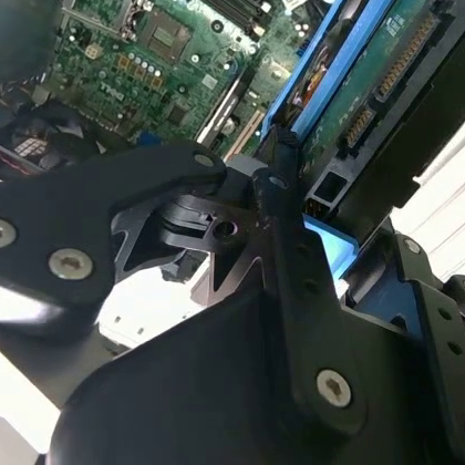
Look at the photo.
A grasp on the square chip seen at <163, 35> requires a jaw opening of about 3.9 centimeters.
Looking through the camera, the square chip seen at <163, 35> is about 41.9 centimeters away.
